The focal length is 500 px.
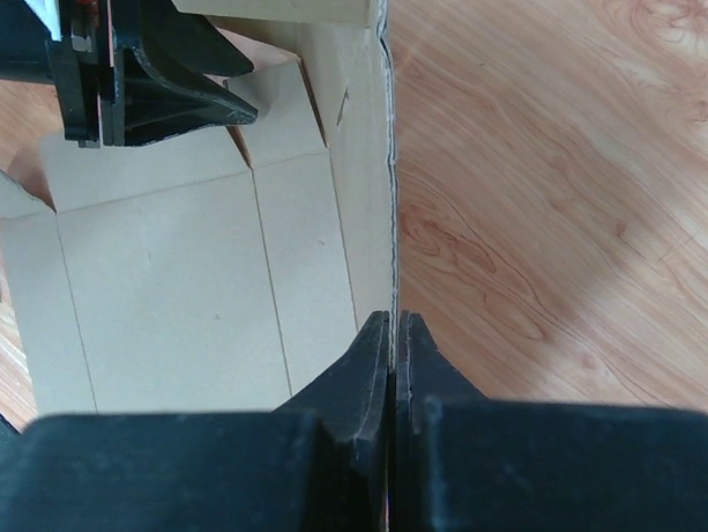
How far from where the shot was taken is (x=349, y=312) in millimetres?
344

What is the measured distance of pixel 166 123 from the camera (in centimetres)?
29.4

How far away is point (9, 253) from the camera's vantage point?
43.6cm

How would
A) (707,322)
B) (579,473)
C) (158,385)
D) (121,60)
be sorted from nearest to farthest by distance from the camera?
(579,473) < (121,60) < (707,322) < (158,385)

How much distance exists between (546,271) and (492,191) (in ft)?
0.20

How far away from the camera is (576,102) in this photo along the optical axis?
0.28 meters

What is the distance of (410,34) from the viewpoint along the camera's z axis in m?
0.31

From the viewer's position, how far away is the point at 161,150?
376 millimetres

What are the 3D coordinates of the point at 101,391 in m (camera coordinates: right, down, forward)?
(-0.207, 0.103, 0.425)

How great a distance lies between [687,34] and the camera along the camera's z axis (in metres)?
0.26

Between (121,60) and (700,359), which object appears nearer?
(121,60)

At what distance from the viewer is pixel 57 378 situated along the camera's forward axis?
17.24 inches

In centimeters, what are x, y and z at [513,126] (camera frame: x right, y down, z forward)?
(9.7, -8.5, 29.3)

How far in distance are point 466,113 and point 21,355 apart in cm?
42.2

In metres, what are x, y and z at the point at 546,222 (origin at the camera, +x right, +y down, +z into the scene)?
(0.118, -0.027, 0.294)

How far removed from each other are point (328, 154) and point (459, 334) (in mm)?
148

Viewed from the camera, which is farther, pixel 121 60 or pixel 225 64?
pixel 225 64

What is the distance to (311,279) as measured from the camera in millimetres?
350

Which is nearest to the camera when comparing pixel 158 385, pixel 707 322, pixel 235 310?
pixel 707 322

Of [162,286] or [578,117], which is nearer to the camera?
[578,117]

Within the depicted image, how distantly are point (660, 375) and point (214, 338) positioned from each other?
30.5 centimetres

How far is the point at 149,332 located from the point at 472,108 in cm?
29.5

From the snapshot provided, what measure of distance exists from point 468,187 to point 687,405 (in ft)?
0.61
